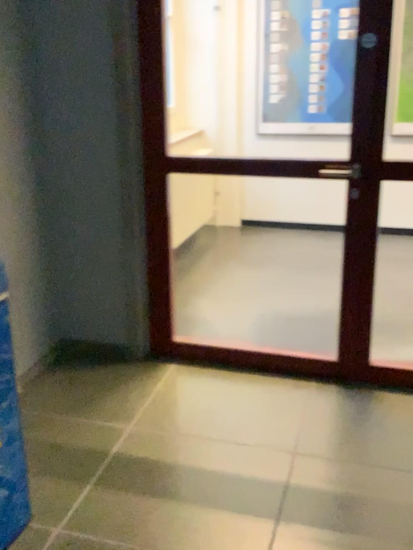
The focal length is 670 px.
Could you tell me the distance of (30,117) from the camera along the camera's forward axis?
10.5 ft

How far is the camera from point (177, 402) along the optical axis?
320cm

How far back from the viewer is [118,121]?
3.26 m

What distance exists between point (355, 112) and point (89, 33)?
4.26 ft

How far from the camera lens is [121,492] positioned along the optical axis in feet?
8.38

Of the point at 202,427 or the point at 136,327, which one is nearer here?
the point at 202,427

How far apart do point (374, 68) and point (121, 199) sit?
1.35 m

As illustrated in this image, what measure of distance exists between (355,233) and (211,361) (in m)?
1.00

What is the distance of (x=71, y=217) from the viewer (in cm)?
348

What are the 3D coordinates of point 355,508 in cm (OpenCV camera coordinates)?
(53, 84, 247)

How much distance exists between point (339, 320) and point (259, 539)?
124 cm

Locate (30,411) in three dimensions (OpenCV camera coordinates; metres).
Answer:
(-0.81, 0.63, 3.10)

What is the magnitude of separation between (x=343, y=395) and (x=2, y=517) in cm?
168

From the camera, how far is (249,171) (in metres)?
3.31

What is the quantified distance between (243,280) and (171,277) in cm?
53

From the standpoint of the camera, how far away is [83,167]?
338 centimetres

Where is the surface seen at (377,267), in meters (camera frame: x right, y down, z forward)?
(1.22, -0.05, 4.84)

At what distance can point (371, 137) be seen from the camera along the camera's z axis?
298 cm

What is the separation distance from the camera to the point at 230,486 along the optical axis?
259 cm
